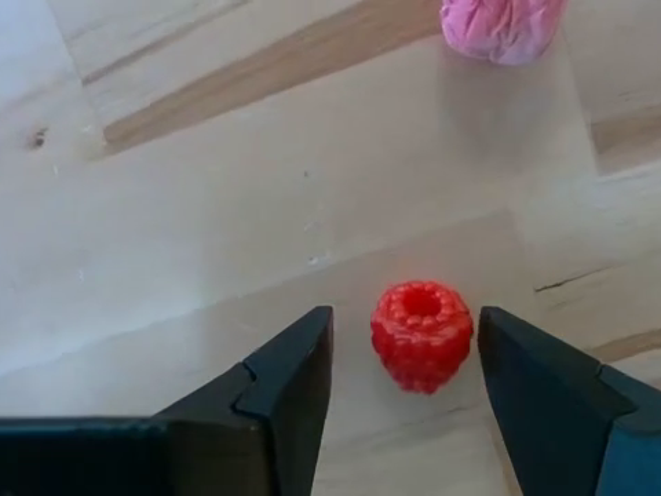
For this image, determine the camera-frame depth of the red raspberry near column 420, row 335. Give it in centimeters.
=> 9.8 centimeters.
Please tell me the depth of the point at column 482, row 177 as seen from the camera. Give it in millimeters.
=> 103 millimeters.
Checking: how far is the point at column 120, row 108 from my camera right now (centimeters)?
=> 11.2 centimeters.
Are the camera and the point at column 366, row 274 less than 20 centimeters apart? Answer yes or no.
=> Yes.
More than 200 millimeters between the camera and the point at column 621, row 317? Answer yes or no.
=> No.
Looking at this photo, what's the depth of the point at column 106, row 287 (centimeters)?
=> 12.0 centimeters.
